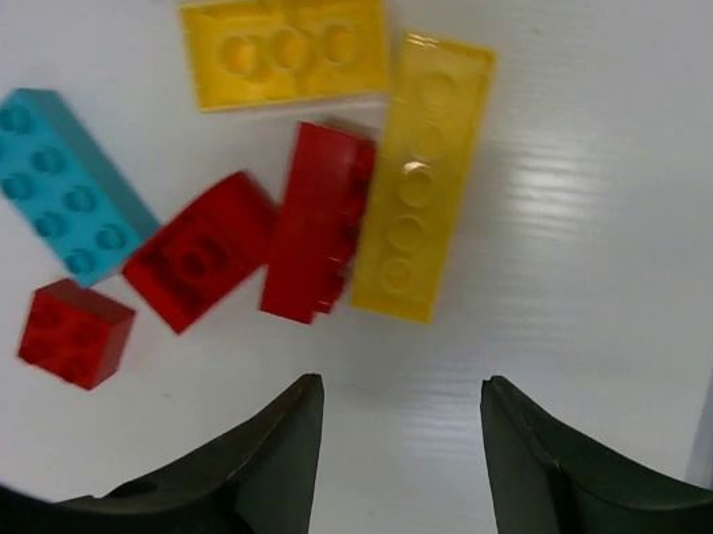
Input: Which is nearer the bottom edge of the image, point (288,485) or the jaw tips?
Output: Point (288,485).
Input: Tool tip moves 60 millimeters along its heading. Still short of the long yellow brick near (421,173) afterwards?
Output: Yes.
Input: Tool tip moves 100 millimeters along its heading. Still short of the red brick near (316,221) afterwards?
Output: No.
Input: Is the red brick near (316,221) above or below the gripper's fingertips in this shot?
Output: Above.
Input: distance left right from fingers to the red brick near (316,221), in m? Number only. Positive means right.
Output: -0.03
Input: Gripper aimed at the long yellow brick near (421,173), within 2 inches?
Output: Yes.
